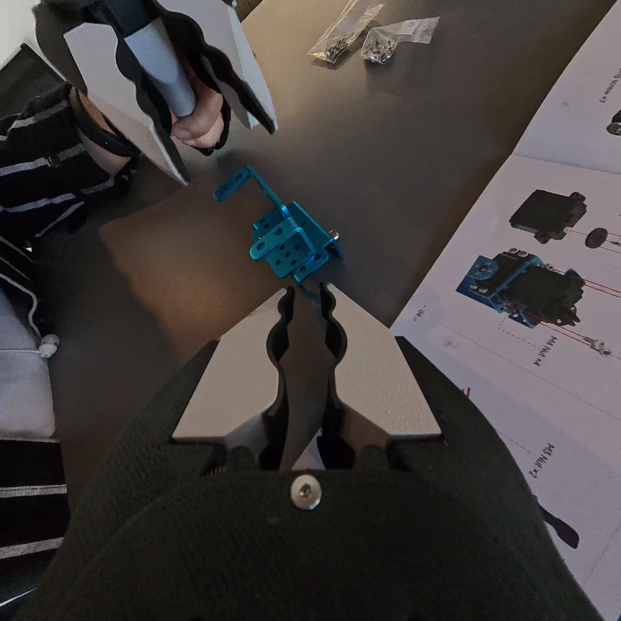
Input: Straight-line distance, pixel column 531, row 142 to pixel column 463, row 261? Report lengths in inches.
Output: The distance from pixel column 531, row 142 to pixel column 463, row 261 is 3.0 in.
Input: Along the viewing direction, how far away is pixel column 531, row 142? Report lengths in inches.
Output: The distance from the camera to pixel column 531, row 142 comes out to 5.5 in.
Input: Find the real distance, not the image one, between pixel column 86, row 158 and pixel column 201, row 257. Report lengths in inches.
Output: A string stretched from pixel column 86, row 158 to pixel column 201, row 257 would measure 7.0 in.
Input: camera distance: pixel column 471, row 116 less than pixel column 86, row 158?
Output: yep
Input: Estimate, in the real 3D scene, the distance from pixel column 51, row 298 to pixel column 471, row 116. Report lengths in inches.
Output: The straight-line distance between pixel column 51, row 298 and pixel column 471, row 116 is 16.1 in.
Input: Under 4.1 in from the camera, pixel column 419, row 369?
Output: yep
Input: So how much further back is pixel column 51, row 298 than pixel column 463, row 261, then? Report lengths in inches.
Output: Pixel column 51, row 298 is more remote from the camera than pixel column 463, row 261 by 5.5 in.
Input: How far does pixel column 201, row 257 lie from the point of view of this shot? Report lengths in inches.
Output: In camera coordinates, pixel column 201, row 257 has a depth of 8.4 in.
